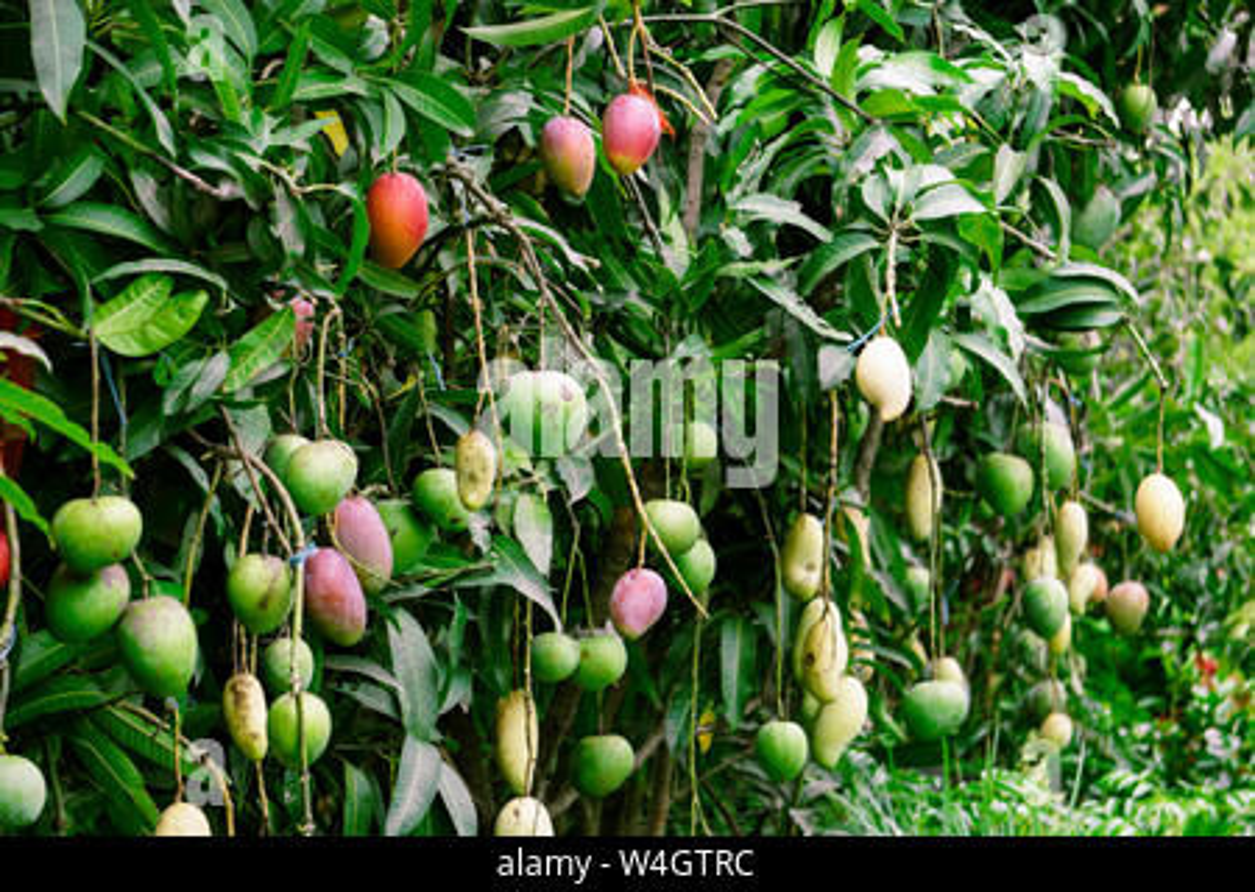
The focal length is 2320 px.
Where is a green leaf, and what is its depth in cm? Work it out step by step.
Location: (414, 673)
Edges: (402, 611), (425, 740)
Size in pixels = √((425 - 402)² + (740 - 611)²) = 131 px
True size ≈ 14.9 cm
Distance from the camera = focal length · true size / size in pixels = 2320 · 14.9 / 131 = 263.9 cm
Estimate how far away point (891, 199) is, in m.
2.573
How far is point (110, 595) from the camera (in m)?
2.242
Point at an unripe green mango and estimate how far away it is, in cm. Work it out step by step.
Location: (157, 645)
Edges: (149, 597), (168, 695)
Size in pixels = √((168 - 149)² + (695 - 597)²) = 100 px
True size ≈ 9.6 cm
Distance from the camera = focal length · true size / size in pixels = 2320 · 9.6 / 100 = 222.7 cm
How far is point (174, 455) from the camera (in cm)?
245.7
